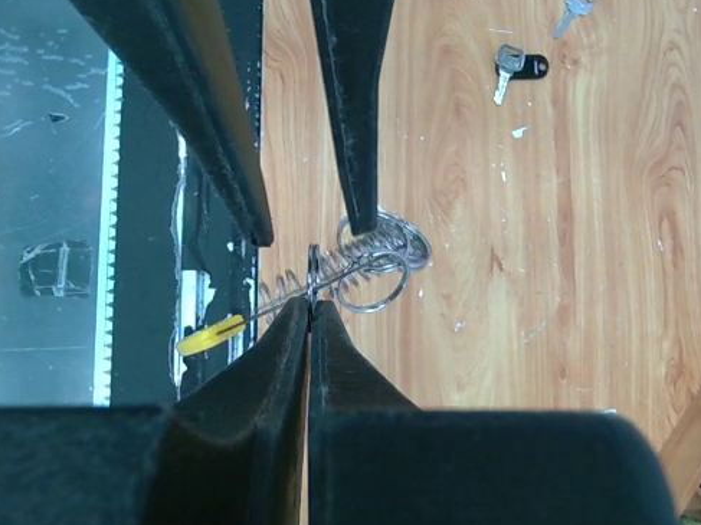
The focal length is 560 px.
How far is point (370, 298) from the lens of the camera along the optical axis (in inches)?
18.76

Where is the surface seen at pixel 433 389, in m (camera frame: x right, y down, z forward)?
(0.070, 0.106, 0.477)

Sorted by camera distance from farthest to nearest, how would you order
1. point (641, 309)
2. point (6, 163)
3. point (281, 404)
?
point (641, 309)
point (6, 163)
point (281, 404)

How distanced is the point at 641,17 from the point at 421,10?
8.04 inches

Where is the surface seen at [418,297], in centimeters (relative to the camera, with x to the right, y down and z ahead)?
(5.7, 2.9, 47.9)

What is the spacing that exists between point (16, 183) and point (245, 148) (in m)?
0.430

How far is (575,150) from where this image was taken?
496mm

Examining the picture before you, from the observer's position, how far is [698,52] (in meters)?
0.510

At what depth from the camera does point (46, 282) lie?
1.487 feet

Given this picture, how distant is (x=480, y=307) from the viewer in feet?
1.584

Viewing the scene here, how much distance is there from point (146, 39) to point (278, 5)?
1.446ft

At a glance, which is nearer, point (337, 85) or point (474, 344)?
point (337, 85)

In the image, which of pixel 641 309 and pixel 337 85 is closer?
pixel 337 85

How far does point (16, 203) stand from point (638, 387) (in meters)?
0.550

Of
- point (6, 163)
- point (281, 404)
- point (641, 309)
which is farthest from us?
point (641, 309)

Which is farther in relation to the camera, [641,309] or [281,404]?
[641,309]

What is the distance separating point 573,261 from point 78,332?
0.423m

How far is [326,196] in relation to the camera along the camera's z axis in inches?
18.77

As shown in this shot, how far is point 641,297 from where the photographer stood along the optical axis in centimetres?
49.4

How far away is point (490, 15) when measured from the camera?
0.496 m

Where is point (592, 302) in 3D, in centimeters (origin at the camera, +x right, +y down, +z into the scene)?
(20.9, 3.4, 49.1)

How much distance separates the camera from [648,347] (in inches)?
19.40

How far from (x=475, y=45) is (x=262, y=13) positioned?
0.191 m
